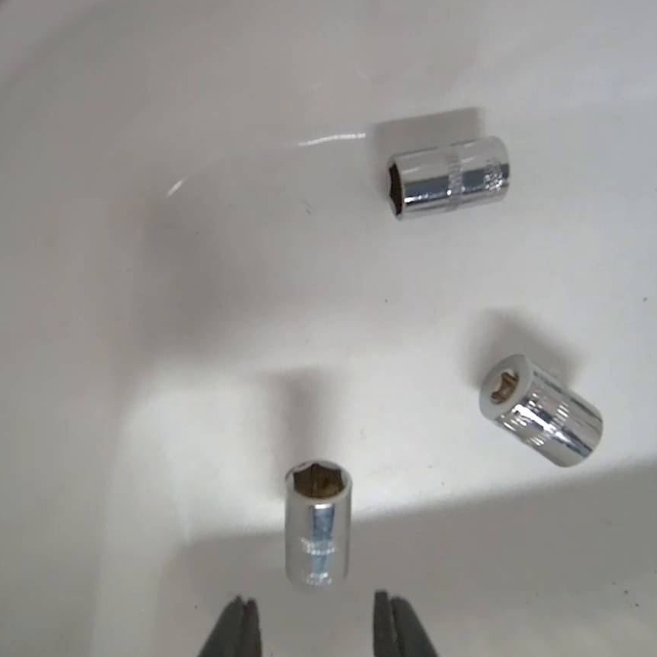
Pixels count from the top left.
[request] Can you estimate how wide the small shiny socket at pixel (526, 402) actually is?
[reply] 16 mm
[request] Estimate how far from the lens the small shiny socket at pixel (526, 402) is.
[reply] 127 mm
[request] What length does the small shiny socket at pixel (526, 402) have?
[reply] 33 mm
